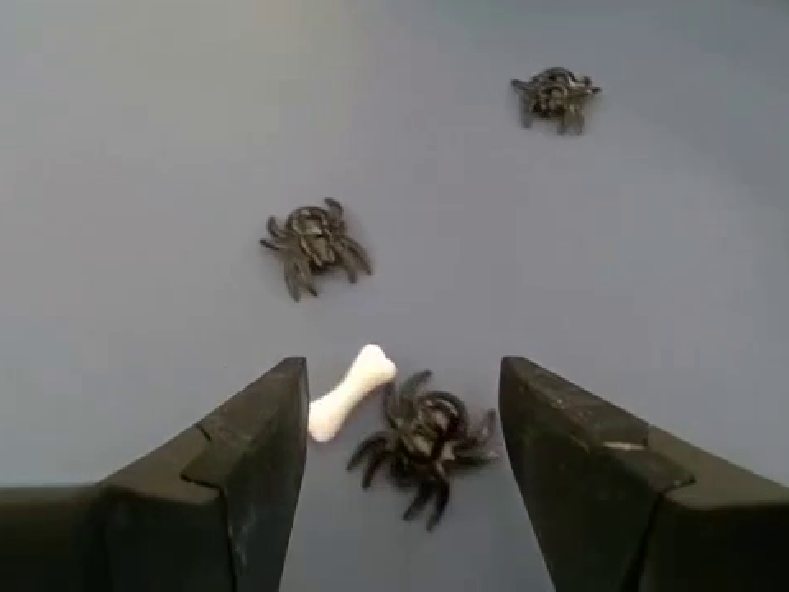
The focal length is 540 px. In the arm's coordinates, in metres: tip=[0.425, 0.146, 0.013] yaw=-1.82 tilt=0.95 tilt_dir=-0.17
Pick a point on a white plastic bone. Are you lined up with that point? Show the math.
White plastic bone: pixel (370, 372)
Spot straight below the gripper: (410, 408)
Offset right in the picture ≈ -0.009 m
Offset up in the picture ≈ 0.008 m
Picture right, in the arm's axes = (cos(yaw), sin(yaw)) = (cos(-1.82), sin(-1.82)) = (-0.247, -0.969)
Picture up, in the arm's axes = (-sin(yaw), cos(yaw)) = (0.969, -0.247)
Move = offset right × picture right + offset up × picture up = -0.009 × (-0.247, -0.969) + 0.008 × (0.969, -0.247) = (0.010, 0.007) m
Target = tip + move = (0.425, 0.146) + (0.010, 0.007) = (0.435, 0.153) m
Length of the move = √(0.010² + 0.007²) = 0.012 m
Lined up (within 0.02 m)? 0.012 < 0.02, so yes
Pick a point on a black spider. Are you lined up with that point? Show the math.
Black spider: pixel (316, 247)
Spot straight below the gripper: (410, 408)
Offset right in the picture ≈ -0.023 m
Offset up in the picture ≈ 0.045 m
Picture right, in the arm's axes = (cos(yaw), sin(yaw)) = (cos(-1.82), sin(-1.82)) = (-0.247, -0.969)
Picture up, in the arm's axes = (-sin(yaw), cos(yaw)) = (0.969, -0.247)
Move = offset right × picture right + offset up × picture up = -0.023 × (-0.247, -0.969) + 0.045 × (0.969, -0.247) = (0.049, 0.011) m
Target = tip + move = (0.425, 0.146) + (0.049, 0.011) = (0.474, 0.157) m
Length of the move = √(0.049² + 0.011²) = 0.050 m
Lined up (within 0.02 m)? 0.050 ≥ 0.02, so no
